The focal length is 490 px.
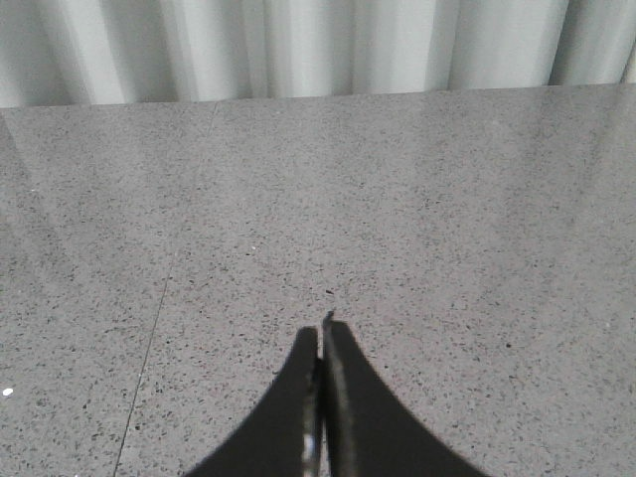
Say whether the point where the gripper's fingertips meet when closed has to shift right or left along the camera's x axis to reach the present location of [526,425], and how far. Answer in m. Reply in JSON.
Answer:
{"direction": "right", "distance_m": 0.118}

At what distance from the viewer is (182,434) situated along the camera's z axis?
0.280 m

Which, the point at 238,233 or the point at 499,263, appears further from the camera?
the point at 238,233

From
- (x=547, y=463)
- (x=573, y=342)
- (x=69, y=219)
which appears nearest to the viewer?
(x=547, y=463)

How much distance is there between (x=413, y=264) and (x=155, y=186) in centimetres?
26.4

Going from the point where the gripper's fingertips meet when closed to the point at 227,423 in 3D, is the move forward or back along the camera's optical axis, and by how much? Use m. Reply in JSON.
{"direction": "forward", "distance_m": 0.168}

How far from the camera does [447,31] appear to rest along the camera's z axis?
0.628 metres

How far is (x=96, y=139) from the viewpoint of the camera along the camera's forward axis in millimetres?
563

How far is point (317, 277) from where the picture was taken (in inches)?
14.91

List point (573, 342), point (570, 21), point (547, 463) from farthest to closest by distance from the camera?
point (570, 21)
point (573, 342)
point (547, 463)

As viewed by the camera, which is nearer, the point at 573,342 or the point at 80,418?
the point at 80,418

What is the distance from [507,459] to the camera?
0.267 metres

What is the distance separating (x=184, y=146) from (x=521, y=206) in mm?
355

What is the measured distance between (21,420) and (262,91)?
1.609ft

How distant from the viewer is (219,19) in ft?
1.937

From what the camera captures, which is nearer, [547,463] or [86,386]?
[547,463]

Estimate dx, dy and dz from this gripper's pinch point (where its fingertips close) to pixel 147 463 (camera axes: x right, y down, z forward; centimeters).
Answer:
(-9.4, 9.6, 15.1)

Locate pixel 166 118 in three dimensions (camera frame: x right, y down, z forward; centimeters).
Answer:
(-18.2, -13.3, 60.2)

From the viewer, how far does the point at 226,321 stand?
1.131ft

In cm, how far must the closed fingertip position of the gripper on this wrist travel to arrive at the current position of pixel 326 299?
24.4

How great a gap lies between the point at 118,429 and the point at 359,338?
0.511 feet

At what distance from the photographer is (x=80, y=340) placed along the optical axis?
0.335m

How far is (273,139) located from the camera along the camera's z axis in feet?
1.833

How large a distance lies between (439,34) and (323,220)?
338 mm

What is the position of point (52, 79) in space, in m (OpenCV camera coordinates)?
(-0.343, -0.192, 0.645)

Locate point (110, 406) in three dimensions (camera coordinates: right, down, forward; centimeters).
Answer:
(-12.2, 10.7, 29.4)

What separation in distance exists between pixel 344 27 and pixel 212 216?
323 mm
